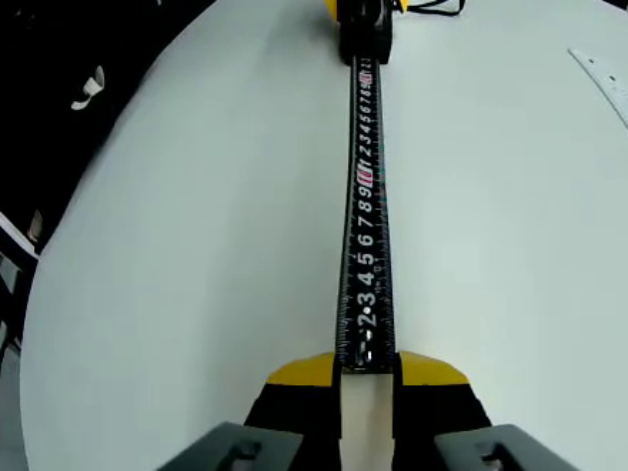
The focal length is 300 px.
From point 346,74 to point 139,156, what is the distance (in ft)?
0.65

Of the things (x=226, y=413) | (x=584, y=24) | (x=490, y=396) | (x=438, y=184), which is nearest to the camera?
(x=490, y=396)

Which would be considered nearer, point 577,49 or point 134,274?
point 134,274

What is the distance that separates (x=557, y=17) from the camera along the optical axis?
9.85 inches

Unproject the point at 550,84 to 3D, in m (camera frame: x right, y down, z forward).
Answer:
(0.206, -0.135, 0.183)

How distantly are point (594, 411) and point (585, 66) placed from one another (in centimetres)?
33.9

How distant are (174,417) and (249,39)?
37.5 cm

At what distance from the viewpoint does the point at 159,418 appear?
13.0cm

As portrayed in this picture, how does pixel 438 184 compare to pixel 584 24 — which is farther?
pixel 584 24

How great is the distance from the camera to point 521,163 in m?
0.15

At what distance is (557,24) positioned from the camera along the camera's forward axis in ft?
0.78

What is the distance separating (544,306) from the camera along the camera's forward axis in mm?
115

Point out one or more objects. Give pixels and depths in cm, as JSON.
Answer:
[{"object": "case", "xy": [367, 24], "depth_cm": 19.4}, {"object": "numbered blade", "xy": [367, 217], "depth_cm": 15.0}]

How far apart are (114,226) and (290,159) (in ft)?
0.49

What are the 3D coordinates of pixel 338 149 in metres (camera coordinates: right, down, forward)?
(0.015, -0.055, 0.187)

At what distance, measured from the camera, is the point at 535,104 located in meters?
0.17

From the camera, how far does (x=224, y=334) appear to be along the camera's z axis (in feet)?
0.48

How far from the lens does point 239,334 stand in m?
0.14
